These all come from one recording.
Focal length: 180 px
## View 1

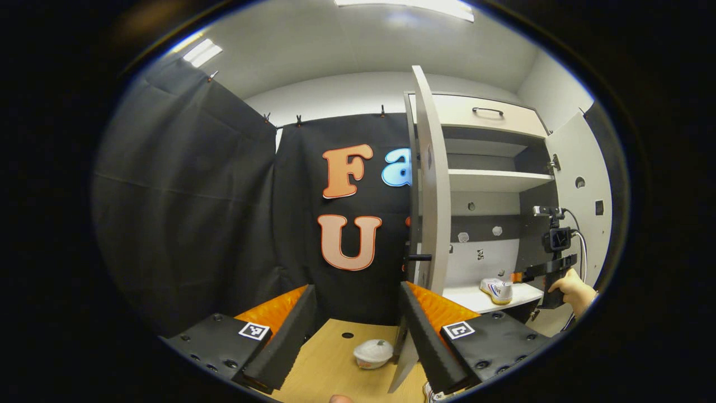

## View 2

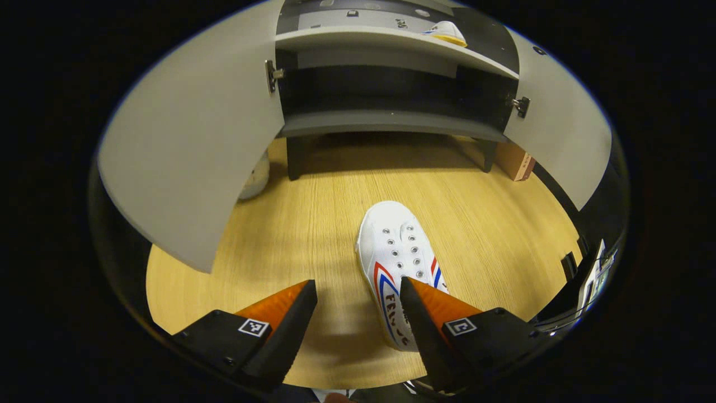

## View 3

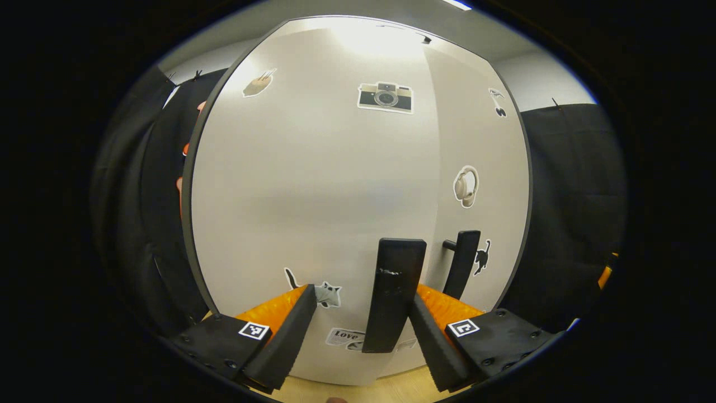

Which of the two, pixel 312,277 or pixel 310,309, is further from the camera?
pixel 312,277
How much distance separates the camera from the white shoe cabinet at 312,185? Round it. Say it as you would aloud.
fourteen centimetres
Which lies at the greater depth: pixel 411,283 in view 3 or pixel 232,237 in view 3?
pixel 232,237 in view 3
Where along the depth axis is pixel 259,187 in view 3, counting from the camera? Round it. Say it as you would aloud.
fourteen centimetres
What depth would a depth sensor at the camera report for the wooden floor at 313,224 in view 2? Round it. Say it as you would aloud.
twenty-seven centimetres
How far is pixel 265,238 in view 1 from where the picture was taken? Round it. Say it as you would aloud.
ninety centimetres
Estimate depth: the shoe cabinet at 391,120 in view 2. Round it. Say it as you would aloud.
twenty-six centimetres
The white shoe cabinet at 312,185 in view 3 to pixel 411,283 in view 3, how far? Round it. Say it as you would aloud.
eleven centimetres
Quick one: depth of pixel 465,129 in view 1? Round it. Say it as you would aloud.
forty-three centimetres
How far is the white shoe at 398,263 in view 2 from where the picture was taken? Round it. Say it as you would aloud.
eighteen centimetres
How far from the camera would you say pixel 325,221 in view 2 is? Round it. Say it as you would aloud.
twenty-seven centimetres
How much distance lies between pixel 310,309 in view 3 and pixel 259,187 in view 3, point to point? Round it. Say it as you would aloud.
thirteen centimetres
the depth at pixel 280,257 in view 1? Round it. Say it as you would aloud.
ninety-two centimetres
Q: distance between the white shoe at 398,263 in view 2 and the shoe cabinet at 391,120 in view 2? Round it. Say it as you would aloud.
twenty-four centimetres
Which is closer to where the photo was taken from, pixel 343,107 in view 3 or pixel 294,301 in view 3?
pixel 294,301 in view 3
